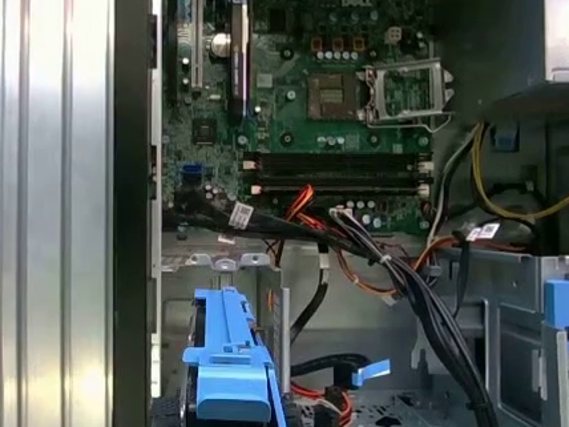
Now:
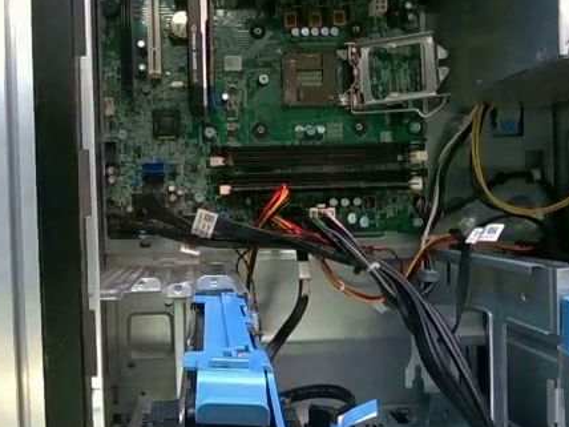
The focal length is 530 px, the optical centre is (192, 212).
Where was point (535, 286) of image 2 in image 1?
[523, 273]
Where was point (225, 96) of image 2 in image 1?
[257, 109]
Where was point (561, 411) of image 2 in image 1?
[543, 376]
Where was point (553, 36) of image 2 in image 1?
[540, 65]
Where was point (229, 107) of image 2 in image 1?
[260, 118]
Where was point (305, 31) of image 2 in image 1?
[328, 54]
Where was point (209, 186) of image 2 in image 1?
[240, 187]
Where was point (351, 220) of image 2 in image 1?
[365, 221]
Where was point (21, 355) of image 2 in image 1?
[66, 335]
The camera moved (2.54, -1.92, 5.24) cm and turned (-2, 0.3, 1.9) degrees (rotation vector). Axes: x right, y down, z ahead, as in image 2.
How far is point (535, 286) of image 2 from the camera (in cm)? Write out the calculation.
Same point in image 1: (523, 273)
Lens distortion: small
Corrected for the turn = (523, 273) rotated by (2, -0.3, -1.9) degrees = (520, 243)
Parallax in y = 243 - 286 = -43 px
Pixels from centre = 243 - 212 = 31 px
Depth = (focal length · move down - pixels from centre · move ahead) / parallax = (530 · (-1.92) - 31 · 5.24) / (-43) = (-1017.6 - 162.44) / (-43) = -1180.04 / (-43) = 27.4 cm
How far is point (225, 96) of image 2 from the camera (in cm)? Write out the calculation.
Same point in image 1: (257, 109)
Lens distortion: small
Corrected for the turn = (257, 109) rotated by (2, -0.3, -1.9) degrees = (251, 88)
Parallax in x = 251 - 225 = 26 px
Pixels from centre = 251 - 192 = 59 px
Depth = (focal length · move right - pixels from centre · move ahead) / parallax = (530 · 2.54 - 59 · 5.24) / 26 = (1346.2 - 309.16) / 26 = 1037.04 / 26 = 39.9 cm
